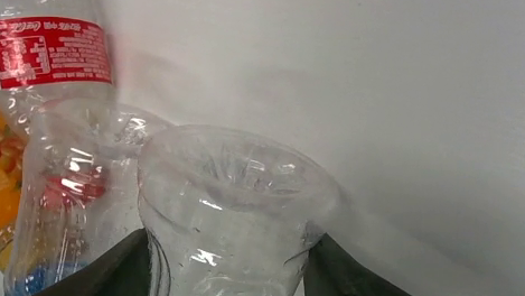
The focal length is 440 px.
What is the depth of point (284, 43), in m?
0.169
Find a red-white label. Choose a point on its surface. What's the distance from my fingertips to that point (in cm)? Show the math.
Where the fingertips would meet: at (228, 239), depth ≈ 14.9 cm
Red-white label: at (24, 52), depth ≈ 20.1 cm
Forward = object depth - fingertip depth = 20.1 - 14.9 = 5.2 cm
Right of the fingertips ≈ -9.5 cm
Down from the fingertips ≈ -7.8 cm
Distance = sqrt(forward^2 + right^2 + down^2) = sqrt(5.2^2 + (-9.5)^2 + (-7.8)^2) = 13.3 cm
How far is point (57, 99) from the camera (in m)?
0.207
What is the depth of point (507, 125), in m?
0.124
